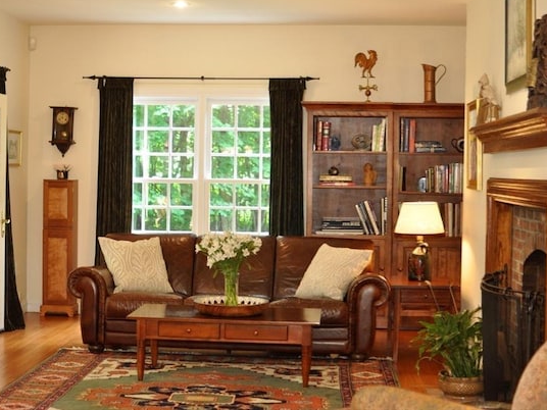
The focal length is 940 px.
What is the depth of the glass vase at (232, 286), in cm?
630.1
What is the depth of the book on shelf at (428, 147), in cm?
871.9
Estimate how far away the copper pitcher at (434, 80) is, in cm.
860.9
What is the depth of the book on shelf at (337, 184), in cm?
875.8
